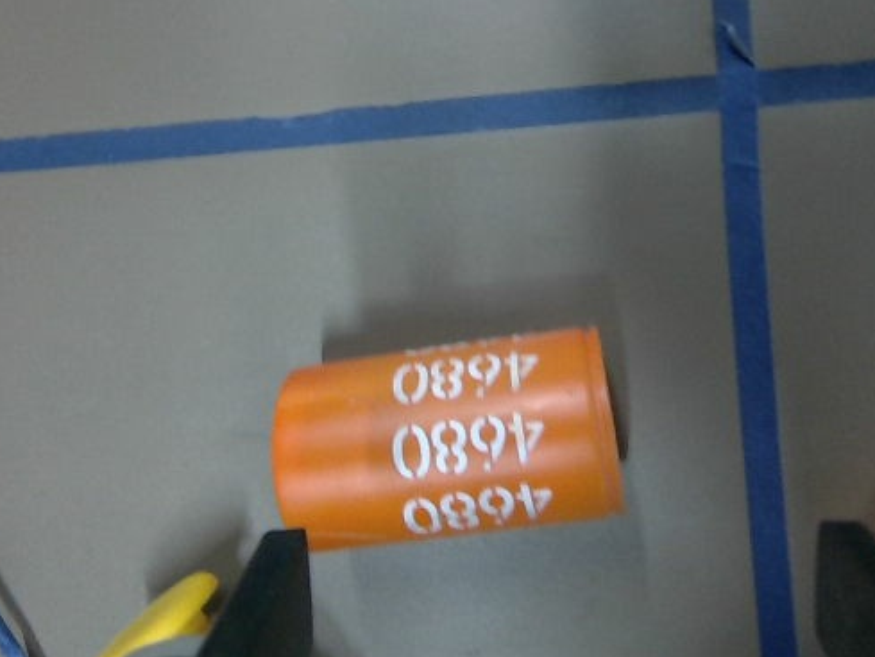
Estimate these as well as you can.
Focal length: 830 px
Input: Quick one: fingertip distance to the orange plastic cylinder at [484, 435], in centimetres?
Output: 3.4
